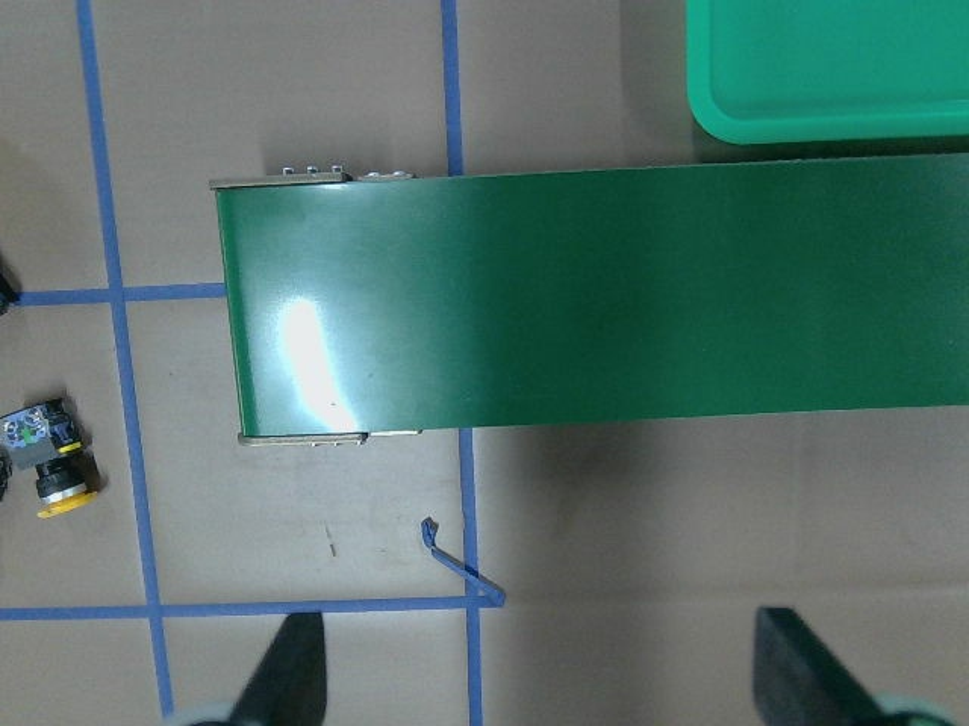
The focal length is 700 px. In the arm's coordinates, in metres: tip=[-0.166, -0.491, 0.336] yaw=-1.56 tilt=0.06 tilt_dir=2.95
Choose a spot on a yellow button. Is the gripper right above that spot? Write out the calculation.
Yellow button: at (53, 456)
Where the gripper would land: (514, 390)
Gap right in the picture ≈ -0.315 m
Gap up in the picture ≈ -0.052 m
Picture right, in the arm's axes = (cos(yaw), sin(yaw)) = (cos(-1.56), sin(-1.56)) = (0.011, -1.000)
Picture up, in the arm's axes = (-sin(yaw), cos(yaw)) = (1.000, 0.011)
Move = gap right · picture right + gap up · picture up = -0.315 · (0.011, -1.000) + (-0.052) · (1.000, 0.011) = (-0.055, 0.314) m
New position = tip + move = (-0.166, -0.491) + (-0.055, 0.314) = (-0.221, -0.177) m
Length of the move = √((-0.055)² + 0.314²) = 0.319 m
Lined up (within 0.02 m)? 0.319 ≥ 0.02, so no
